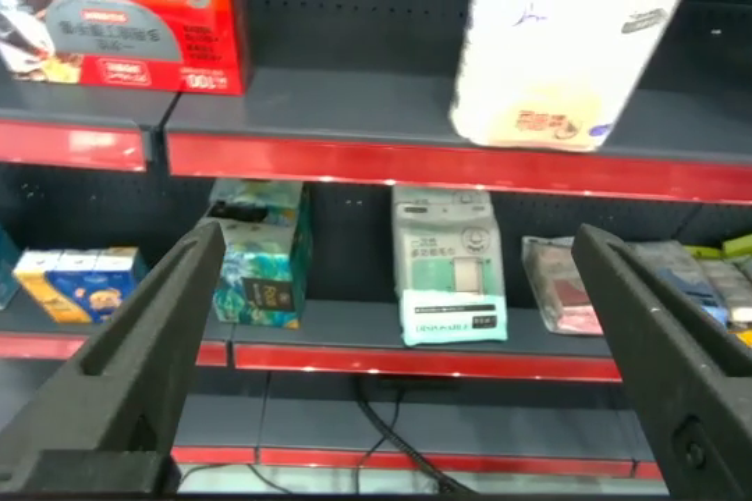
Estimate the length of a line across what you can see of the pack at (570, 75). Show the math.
True size: about 15.9 cm
Opposite edges: (456, 75), (641, 75)
Size in pixels = 641 - 456 = 185 px
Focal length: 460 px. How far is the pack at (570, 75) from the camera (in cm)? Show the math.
Distance from the camera = focal length * true size / size in pixels = 460 * 15.9 / 185 = 39.5 cm
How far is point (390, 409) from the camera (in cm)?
98.6
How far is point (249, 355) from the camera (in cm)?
69.5
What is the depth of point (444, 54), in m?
0.567
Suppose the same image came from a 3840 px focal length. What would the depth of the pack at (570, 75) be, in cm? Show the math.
Distance from the camera = focal length * true size / size in pixels = 3840 * 15.9 / 185 = 330.0 cm
